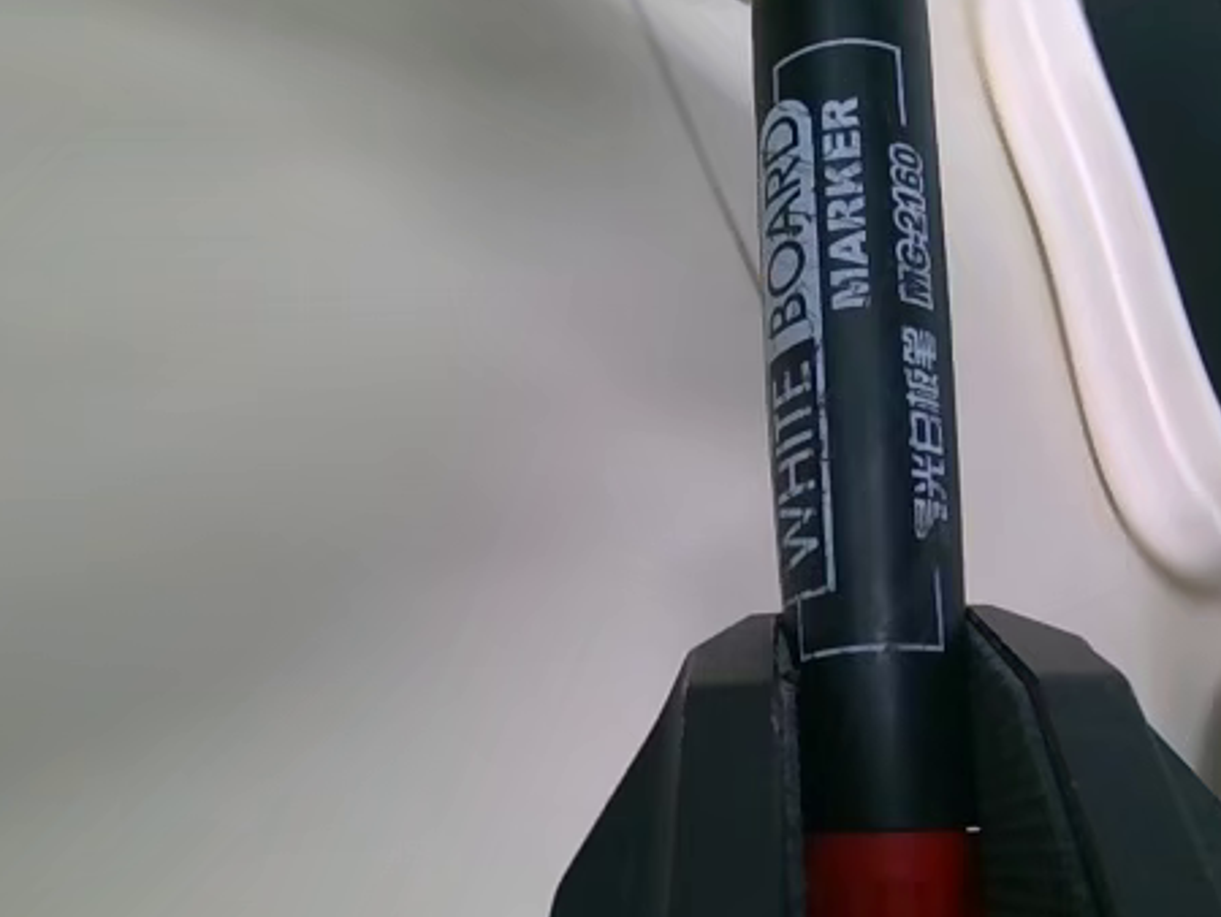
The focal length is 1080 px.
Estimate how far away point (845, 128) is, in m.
0.095
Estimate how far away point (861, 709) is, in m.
0.089
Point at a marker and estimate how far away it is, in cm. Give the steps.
Position in the image: (853, 253)
Endpoints: (784, 583), (962, 573)
Size in the image = √((962 - 784)² + (583 - 573)²) = 178 px
Actual size ≈ 1.6 cm
Distance from the camera = focal length · actual size / size in the image = 1080 · 1.6 / 178 = 9.7 cm
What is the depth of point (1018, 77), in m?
0.332
